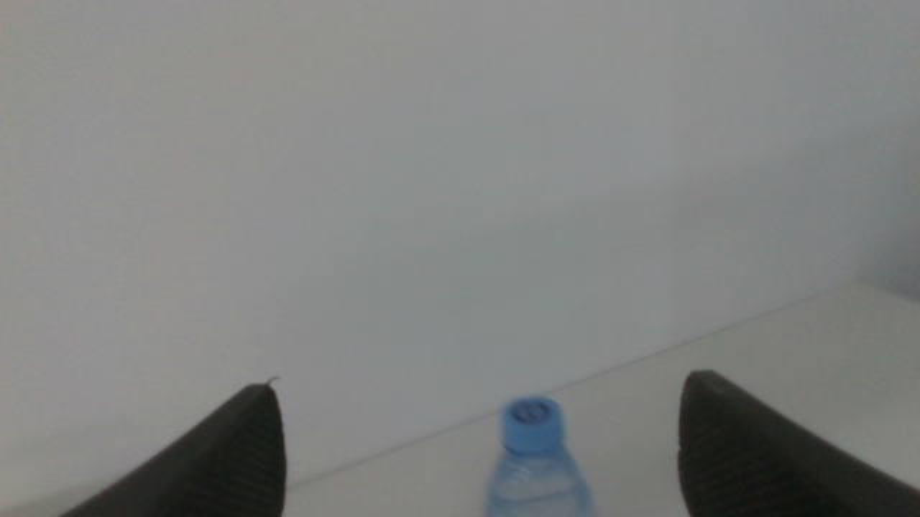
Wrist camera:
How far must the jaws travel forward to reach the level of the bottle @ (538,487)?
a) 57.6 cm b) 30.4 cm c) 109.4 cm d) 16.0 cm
d)
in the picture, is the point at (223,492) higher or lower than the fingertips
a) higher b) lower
b)
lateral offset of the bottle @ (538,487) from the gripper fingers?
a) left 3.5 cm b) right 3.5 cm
b)
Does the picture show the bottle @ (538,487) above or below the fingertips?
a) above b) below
b)
